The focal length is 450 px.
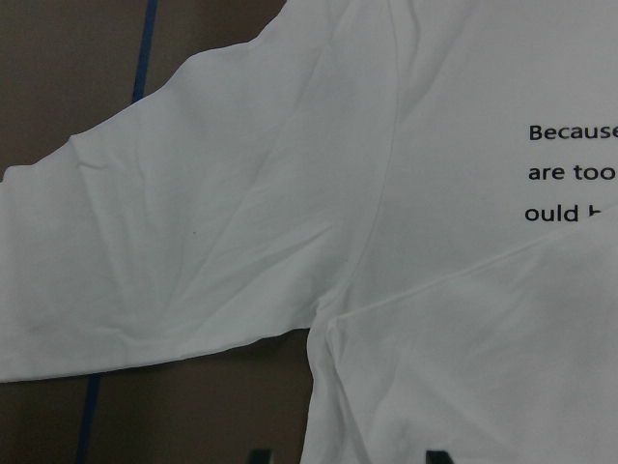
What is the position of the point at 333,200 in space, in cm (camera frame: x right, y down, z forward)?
(1.4, -1.8, 27.3)

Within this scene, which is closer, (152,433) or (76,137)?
(152,433)

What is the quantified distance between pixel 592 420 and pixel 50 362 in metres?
0.333

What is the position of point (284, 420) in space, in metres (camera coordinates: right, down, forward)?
(-0.015, 0.108, 0.253)

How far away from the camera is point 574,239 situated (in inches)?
8.86

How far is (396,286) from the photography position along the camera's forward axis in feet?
0.816

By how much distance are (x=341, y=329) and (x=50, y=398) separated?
0.709 feet

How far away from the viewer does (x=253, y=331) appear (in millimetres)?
270

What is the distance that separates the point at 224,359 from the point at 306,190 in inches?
4.55

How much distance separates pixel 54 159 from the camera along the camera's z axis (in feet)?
1.185

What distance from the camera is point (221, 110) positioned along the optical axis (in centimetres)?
31.6

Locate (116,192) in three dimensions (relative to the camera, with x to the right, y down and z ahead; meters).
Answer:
(-0.144, -0.028, 0.331)

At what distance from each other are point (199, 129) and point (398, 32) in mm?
150

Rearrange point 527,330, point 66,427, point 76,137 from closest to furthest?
point 527,330 → point 66,427 → point 76,137

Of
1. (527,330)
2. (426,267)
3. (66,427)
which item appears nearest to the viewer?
(527,330)

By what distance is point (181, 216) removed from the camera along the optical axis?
0.308 meters

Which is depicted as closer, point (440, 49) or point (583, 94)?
point (583, 94)

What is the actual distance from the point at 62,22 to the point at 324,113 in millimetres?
281

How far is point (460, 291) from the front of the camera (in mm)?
237

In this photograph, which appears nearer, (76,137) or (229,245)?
(229,245)

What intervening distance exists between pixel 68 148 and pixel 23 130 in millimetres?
61

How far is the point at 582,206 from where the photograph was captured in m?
0.228

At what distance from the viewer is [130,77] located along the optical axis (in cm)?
35.5
